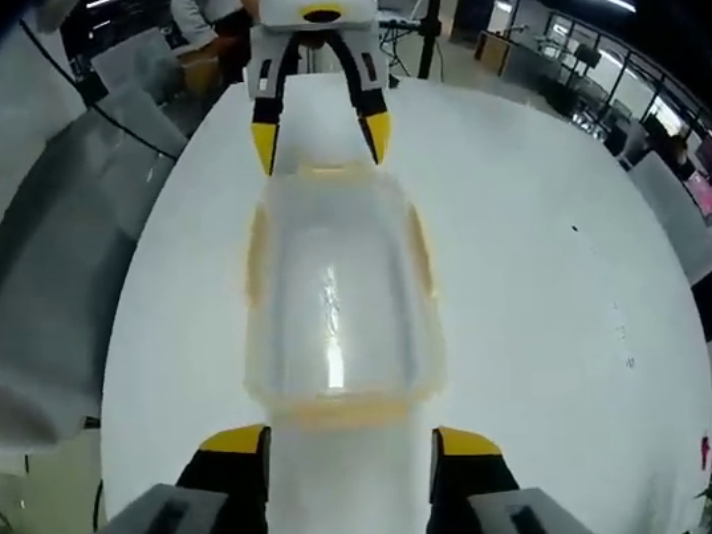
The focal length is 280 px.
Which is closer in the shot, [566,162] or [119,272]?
[119,272]

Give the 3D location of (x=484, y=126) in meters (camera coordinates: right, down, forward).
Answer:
(0.250, -0.279, 0.453)

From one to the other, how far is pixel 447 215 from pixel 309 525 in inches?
12.91

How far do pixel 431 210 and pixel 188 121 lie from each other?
3.677 ft

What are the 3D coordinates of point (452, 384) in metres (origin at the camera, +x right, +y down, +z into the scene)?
(0.080, 0.094, 0.203)

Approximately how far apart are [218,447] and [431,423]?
16.6cm

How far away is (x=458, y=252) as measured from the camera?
275 mm

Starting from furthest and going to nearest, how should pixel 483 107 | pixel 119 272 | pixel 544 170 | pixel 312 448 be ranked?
pixel 483 107
pixel 544 170
pixel 119 272
pixel 312 448

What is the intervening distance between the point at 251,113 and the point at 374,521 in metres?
0.581

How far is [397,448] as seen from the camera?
0.174 metres

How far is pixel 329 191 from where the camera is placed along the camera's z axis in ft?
1.015

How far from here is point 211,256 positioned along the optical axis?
10.01 inches

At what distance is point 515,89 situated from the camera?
2996mm

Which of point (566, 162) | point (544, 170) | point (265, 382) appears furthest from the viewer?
point (566, 162)

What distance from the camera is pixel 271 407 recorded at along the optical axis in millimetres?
185

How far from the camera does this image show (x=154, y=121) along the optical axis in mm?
315

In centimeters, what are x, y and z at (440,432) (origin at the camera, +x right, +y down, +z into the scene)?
(3.4, 6.4, 9.1)

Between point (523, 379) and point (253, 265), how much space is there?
273 millimetres

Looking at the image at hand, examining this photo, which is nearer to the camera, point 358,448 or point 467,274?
point 358,448

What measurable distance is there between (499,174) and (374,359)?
1.087 ft

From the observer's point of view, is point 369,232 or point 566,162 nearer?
point 369,232

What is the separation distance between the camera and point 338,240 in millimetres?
272

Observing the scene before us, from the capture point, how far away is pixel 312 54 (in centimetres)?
144.8
